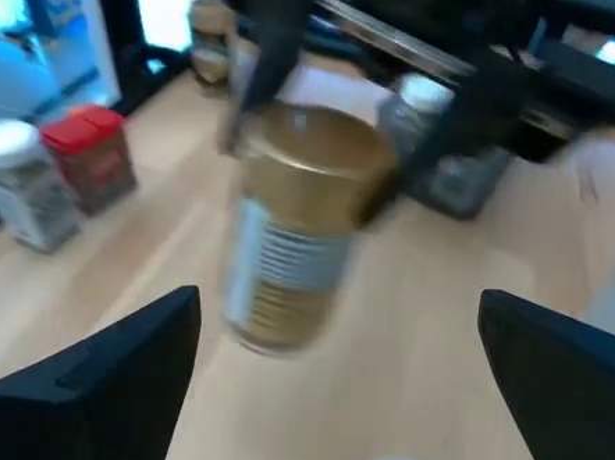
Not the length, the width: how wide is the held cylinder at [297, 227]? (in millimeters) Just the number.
48
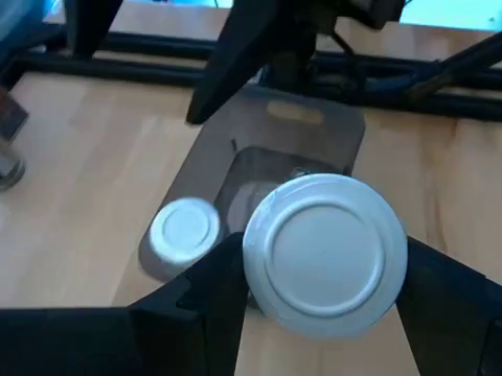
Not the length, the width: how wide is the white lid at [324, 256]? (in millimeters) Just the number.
44
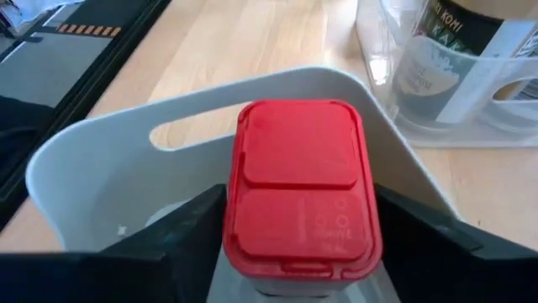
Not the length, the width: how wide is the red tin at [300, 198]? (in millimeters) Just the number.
44
